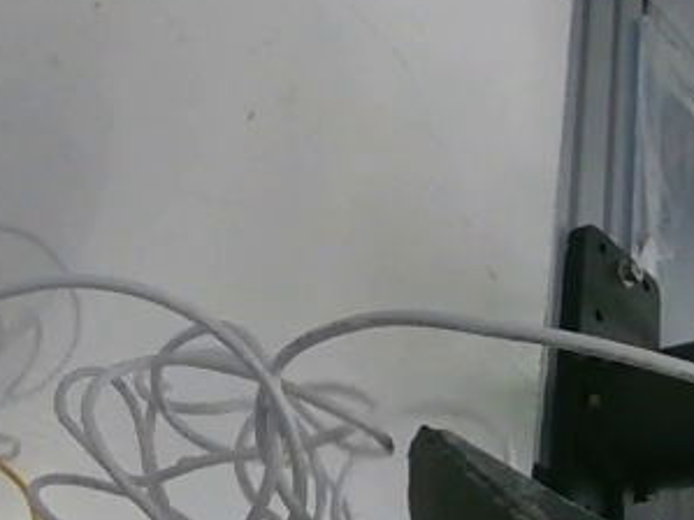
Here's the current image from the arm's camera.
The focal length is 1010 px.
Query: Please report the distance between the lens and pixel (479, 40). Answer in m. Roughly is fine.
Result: 0.50 meters.
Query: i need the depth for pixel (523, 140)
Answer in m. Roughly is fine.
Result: 0.51 meters.
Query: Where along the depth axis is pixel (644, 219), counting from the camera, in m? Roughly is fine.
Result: 0.57 meters.
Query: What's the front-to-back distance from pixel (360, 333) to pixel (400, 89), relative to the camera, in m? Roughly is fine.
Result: 0.06 meters.
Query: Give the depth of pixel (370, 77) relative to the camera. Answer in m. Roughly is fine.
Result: 0.43 meters.
